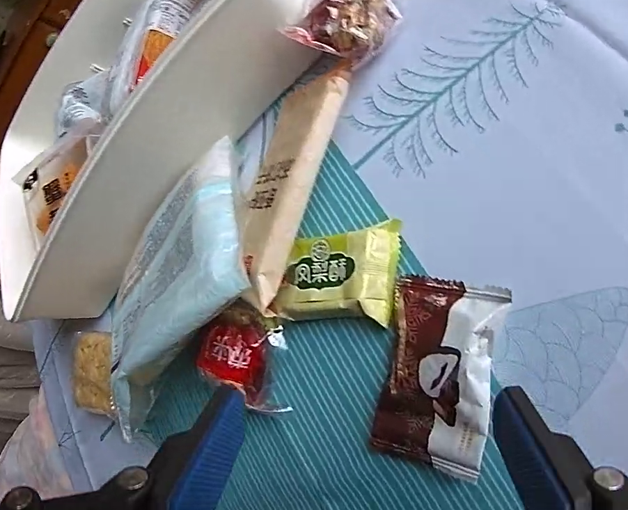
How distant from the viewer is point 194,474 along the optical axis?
80 mm

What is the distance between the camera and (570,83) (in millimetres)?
162

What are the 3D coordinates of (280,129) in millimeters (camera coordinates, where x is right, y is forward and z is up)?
(-19, 227, 69)

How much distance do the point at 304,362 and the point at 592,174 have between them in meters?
0.167

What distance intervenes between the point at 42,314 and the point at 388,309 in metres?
0.260

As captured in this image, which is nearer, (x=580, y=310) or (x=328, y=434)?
(x=580, y=310)

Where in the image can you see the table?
[612, 93]

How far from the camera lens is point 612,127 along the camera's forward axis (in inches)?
5.87

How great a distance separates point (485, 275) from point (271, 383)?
0.118 meters

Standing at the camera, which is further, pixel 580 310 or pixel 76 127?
pixel 76 127

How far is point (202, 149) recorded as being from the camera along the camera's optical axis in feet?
0.823

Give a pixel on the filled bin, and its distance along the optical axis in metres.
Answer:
(201, 58), 0.196 metres

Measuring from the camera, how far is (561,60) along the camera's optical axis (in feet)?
0.544

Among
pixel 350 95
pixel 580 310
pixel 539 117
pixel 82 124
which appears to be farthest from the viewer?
pixel 82 124

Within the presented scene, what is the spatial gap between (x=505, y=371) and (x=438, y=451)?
0.046 metres

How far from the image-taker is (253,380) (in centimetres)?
20.3

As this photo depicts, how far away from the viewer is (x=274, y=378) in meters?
0.224

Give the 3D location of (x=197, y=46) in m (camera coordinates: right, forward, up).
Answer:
(-0.060, 0.189, 0.103)

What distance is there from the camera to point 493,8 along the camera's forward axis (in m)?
0.189
